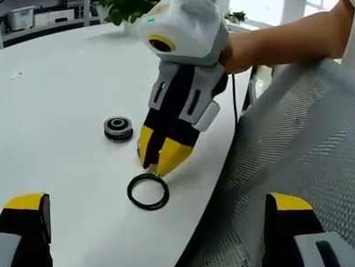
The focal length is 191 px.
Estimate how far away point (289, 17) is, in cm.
417.6
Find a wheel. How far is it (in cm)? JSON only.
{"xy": [119, 128], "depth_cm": 26.6}
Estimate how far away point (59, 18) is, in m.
2.104
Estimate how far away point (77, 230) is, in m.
0.147
